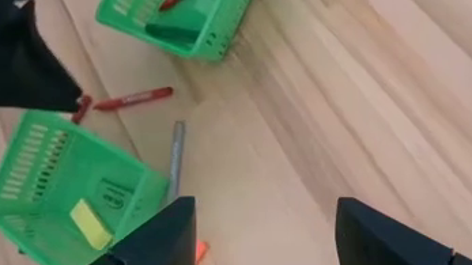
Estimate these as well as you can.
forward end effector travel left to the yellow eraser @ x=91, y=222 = 0.25 m
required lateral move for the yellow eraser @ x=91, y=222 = left
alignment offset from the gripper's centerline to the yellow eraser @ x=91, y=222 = left 0.13 m and down 0.16 m
